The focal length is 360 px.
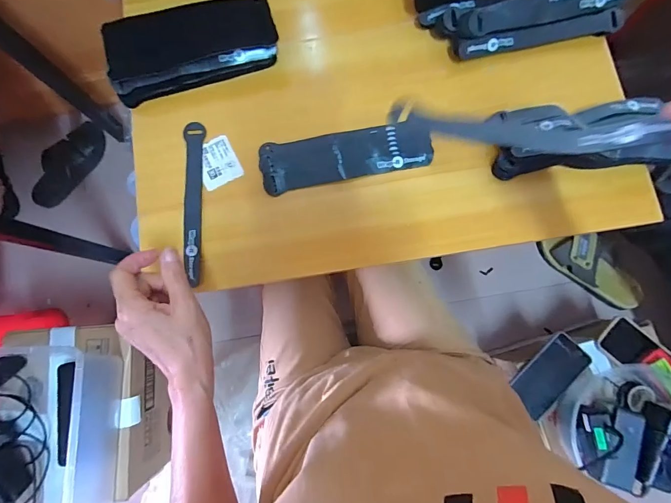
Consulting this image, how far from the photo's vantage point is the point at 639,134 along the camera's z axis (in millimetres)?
217

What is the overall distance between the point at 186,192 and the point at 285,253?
0.137 m

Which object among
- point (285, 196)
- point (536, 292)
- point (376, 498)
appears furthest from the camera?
point (536, 292)

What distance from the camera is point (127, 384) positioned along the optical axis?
1.963 feet

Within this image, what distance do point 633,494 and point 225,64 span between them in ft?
3.061

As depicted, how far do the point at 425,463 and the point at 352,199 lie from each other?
11.40 inches

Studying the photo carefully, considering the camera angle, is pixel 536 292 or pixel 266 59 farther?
pixel 536 292

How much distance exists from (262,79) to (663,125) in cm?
41.0

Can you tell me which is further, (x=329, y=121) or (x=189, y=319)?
(x=329, y=121)

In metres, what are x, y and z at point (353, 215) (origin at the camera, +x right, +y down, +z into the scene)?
(0.021, -0.045, 0.448)

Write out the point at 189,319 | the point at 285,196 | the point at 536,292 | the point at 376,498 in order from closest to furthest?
1. the point at 376,498
2. the point at 189,319
3. the point at 285,196
4. the point at 536,292

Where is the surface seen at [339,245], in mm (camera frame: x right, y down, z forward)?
(4, -8, 452)

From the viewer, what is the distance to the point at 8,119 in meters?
0.901

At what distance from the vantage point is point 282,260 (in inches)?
17.22

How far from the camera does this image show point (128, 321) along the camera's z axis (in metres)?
0.288

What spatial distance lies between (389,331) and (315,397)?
5.72 inches

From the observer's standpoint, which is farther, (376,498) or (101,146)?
(101,146)

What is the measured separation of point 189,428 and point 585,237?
919 mm

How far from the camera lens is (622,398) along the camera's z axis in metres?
0.689

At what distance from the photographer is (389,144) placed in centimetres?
43.5

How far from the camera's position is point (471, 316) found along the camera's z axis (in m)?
0.920

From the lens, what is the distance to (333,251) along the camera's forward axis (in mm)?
452

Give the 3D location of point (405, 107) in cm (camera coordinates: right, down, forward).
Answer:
(5.4, -11.3, 28.9)
